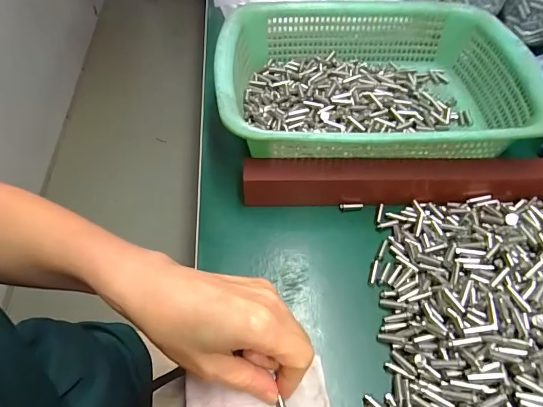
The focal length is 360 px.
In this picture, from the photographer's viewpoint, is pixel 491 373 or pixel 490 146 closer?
pixel 491 373

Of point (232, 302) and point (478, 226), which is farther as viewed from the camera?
point (478, 226)

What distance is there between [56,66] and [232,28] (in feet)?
4.687

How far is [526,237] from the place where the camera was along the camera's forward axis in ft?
0.889

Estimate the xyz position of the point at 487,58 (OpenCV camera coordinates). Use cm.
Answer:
(23.7, -15.8, 38.3)

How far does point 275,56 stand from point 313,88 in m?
0.093

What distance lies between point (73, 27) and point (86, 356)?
4.703 feet

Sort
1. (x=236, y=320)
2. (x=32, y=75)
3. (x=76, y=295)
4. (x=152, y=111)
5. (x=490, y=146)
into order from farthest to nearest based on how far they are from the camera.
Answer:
(x=152, y=111) > (x=32, y=75) > (x=76, y=295) > (x=490, y=146) > (x=236, y=320)

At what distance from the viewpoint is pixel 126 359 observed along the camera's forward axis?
1.264 ft

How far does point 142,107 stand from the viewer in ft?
6.241

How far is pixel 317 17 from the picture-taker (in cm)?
41.1

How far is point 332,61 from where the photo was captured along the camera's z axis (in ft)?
1.387

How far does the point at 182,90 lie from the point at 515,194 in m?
1.719

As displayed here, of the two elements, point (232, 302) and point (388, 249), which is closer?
point (232, 302)

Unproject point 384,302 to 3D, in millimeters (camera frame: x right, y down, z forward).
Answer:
(88, 77, 271)

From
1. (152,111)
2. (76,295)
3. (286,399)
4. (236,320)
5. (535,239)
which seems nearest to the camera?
(236,320)

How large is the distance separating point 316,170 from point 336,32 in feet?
0.698

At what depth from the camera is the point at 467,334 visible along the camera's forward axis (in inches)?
8.94

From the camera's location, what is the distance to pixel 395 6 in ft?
1.324

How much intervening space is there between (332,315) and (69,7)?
4.953ft

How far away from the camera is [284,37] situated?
426 mm

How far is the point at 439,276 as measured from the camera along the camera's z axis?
267 mm

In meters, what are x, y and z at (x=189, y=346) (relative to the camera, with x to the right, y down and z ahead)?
(-0.046, 0.081, 0.203)
